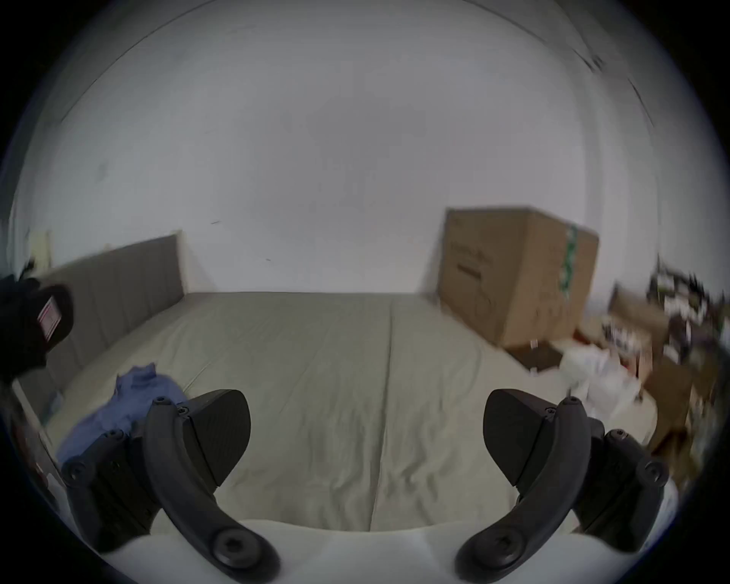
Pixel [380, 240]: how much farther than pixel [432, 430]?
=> 28.7 in
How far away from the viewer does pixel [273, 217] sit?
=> 38.6 in
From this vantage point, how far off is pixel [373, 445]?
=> 12.7 in
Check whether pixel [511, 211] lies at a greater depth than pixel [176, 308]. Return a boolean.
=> False
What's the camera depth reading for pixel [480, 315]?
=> 30.6 in
